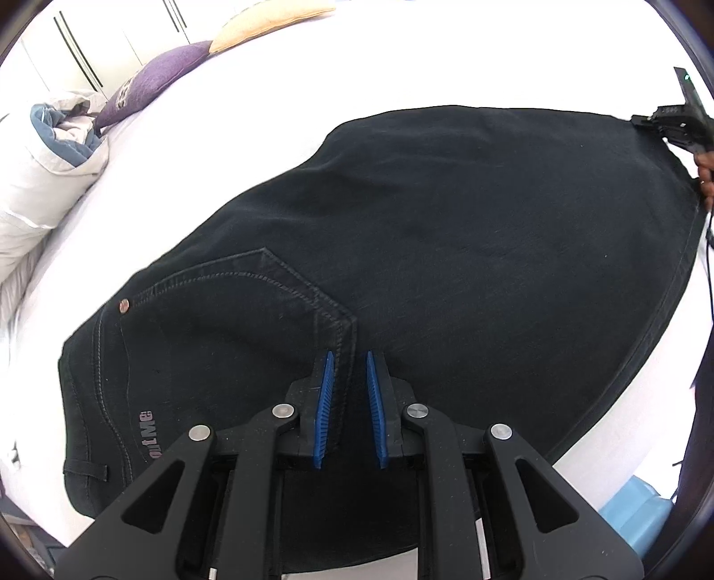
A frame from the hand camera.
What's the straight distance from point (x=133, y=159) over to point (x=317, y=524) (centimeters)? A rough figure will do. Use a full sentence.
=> The distance of point (x=133, y=159) from point (x=317, y=524) is about 53 cm.
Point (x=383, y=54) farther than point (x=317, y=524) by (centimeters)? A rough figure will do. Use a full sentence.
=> The depth of point (x=383, y=54) exceeds that of point (x=317, y=524) by 20 cm.
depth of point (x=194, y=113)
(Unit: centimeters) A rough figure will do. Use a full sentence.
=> The distance from the camera to point (x=194, y=113) is 32 cm.
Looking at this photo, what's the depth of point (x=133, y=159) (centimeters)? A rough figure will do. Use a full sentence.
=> The z-distance from the camera to point (x=133, y=159) is 31 cm.
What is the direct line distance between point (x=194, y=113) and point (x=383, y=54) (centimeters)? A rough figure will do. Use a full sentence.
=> The distance from point (x=194, y=113) to point (x=383, y=54) is 31 cm.
